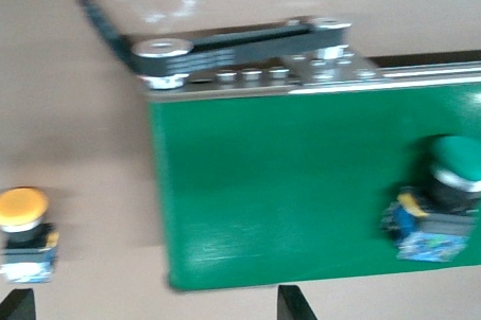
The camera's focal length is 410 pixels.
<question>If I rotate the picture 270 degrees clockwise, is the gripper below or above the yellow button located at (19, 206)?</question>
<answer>above</answer>
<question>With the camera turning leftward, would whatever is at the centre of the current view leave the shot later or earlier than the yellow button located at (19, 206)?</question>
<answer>earlier</answer>
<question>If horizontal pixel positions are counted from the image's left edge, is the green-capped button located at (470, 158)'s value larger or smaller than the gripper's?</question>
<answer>larger</answer>
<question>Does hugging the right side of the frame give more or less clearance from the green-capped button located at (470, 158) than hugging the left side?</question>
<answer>less</answer>
